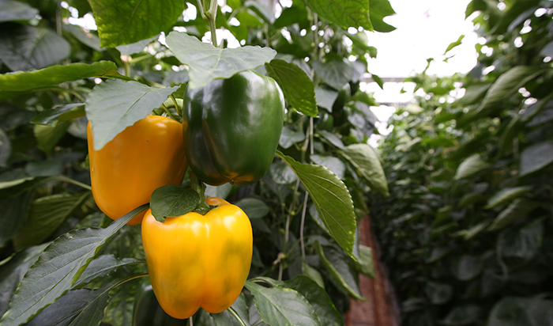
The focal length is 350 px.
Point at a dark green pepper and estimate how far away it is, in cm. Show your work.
Location: (233, 128)
Endpoints: (206, 183), (258, 73)
Apparent size = √((258 − 206)² + (183 − 73)²) = 122 px
True size ≈ 9.6 cm
Depth = focal length × true size ÷ apparent size = 350 × 9.6 ÷ 122 = 27.5 cm
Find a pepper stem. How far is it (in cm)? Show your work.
Location: (200, 191)
Endpoints: (192, 172), (205, 210)
Apparent size = √((205 − 192)² + (210 − 172)²) = 40 px
True size ≈ 3.6 cm
Depth = focal length × true size ÷ apparent size = 350 × 3.6 ÷ 40 = 31.5 cm
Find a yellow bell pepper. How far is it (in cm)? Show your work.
Location: (197, 259)
Endpoints: (158, 300), (242, 211)
Apparent size = √((242 − 158)² + (300 − 211)²) = 122 px
True size ≈ 9.6 cm
Depth = focal length × true size ÷ apparent size = 350 × 9.6 ÷ 122 = 27.5 cm
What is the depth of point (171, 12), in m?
0.355
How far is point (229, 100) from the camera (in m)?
0.275
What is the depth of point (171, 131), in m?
0.301
